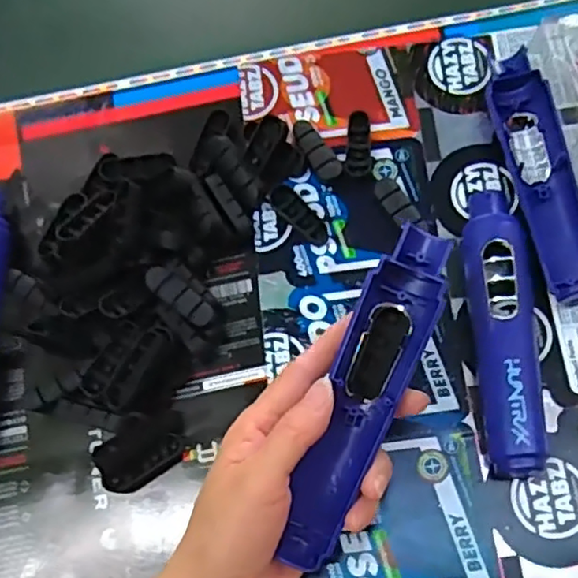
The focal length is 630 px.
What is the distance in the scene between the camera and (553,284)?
1.205ft

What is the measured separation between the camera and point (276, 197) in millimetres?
414

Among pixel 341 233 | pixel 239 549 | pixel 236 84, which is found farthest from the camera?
pixel 236 84

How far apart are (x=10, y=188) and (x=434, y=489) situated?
33.6 centimetres

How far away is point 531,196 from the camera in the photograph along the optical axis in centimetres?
39.2

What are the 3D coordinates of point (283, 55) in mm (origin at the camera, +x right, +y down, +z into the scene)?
(-3, -160, 457)

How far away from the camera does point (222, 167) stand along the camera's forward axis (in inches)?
16.40

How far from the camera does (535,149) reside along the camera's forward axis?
41.4 cm

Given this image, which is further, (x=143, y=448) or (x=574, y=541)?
(x=143, y=448)

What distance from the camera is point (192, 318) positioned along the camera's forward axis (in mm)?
374

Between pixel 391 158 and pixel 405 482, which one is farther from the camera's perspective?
pixel 391 158

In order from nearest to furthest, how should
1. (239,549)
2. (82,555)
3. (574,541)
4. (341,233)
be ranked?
(239,549), (574,541), (82,555), (341,233)

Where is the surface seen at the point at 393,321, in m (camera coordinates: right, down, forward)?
(0.053, 0.017, 0.319)

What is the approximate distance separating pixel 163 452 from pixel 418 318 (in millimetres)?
166

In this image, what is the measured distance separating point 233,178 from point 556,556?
0.291 metres

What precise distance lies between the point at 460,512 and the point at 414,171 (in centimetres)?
21.8

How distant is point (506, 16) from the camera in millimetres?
452

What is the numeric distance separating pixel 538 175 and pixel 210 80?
0.232 meters

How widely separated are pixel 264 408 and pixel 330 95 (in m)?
0.235

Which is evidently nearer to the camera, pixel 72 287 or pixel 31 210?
pixel 72 287

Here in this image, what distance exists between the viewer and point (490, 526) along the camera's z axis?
1.073ft

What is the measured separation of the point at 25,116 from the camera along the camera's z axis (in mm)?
464

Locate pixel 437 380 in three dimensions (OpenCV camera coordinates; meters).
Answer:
(0.087, 0.054, 0.364)
